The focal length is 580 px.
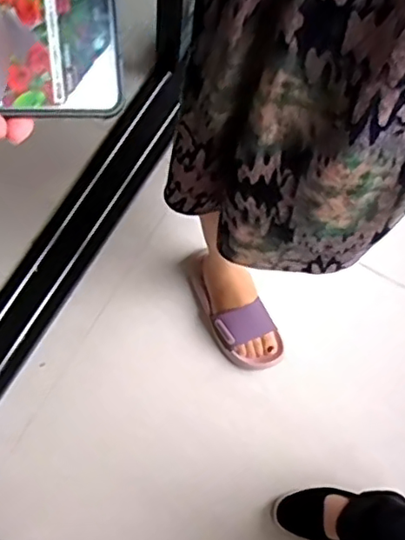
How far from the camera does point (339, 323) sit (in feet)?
3.583

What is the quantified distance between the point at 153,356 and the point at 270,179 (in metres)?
0.507

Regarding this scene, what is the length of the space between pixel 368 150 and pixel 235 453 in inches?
25.00

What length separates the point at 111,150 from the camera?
4.008ft

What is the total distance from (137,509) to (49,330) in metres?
0.372

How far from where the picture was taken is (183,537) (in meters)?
0.983

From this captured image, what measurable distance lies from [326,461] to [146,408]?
0.334 metres

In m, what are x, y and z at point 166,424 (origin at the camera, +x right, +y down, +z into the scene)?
(-0.064, 0.283, 1.033)

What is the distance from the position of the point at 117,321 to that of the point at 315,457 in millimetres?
437

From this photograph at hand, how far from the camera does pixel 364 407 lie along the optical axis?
105.4cm

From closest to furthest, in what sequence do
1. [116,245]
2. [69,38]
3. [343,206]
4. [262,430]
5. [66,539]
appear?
[69,38] < [343,206] < [66,539] < [262,430] < [116,245]

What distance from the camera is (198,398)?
105.1 cm

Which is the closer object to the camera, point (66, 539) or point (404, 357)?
point (66, 539)

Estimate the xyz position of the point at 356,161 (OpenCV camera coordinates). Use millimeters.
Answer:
(139, -95, 590)

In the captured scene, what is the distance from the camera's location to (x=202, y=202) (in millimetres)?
798

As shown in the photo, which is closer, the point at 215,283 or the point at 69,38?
the point at 69,38

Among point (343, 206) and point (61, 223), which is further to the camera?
point (61, 223)

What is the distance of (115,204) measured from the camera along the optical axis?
3.871 feet

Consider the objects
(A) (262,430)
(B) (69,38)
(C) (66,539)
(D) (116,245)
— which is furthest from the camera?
(D) (116,245)

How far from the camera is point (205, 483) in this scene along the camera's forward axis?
1015mm

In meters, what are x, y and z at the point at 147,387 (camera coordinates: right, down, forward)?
(-0.101, 0.217, 1.051)

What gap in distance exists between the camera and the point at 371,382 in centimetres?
106.6

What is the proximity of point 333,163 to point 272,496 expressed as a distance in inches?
25.53
